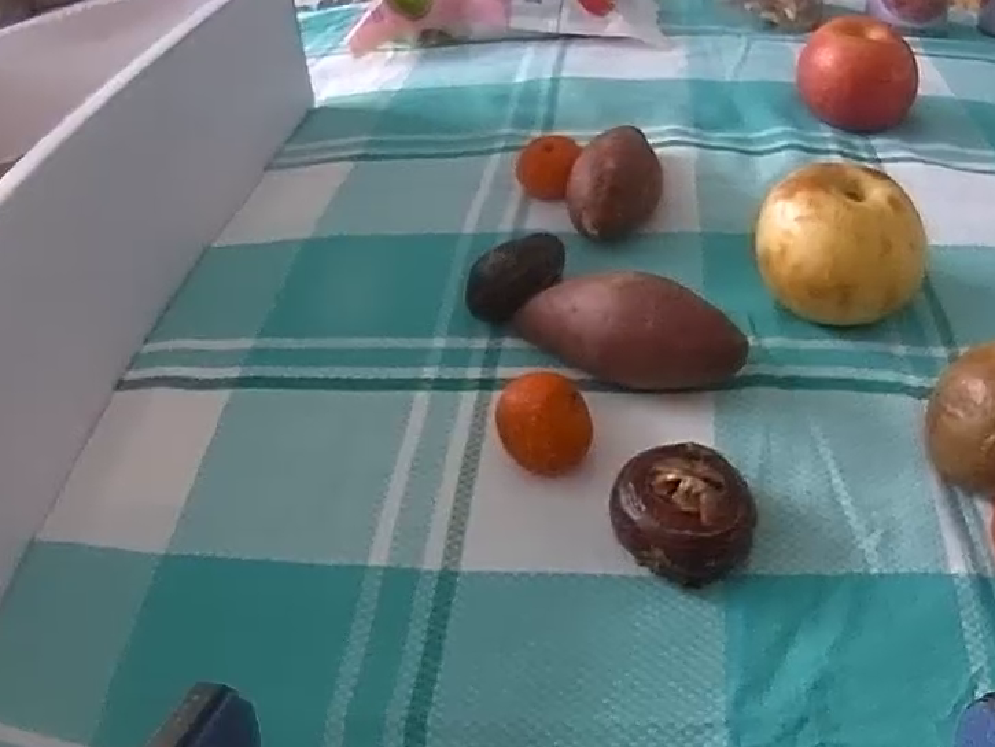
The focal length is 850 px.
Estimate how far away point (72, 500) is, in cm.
26.8
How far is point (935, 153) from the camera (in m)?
0.41
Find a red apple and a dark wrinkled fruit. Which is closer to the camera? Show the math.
Red apple: pixel (859, 67), depth ~ 39.7 cm
Dark wrinkled fruit: pixel (684, 514), depth ~ 23.1 cm
Comparison: 23.1 < 39.7
Answer: dark wrinkled fruit
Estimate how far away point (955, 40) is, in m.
0.53
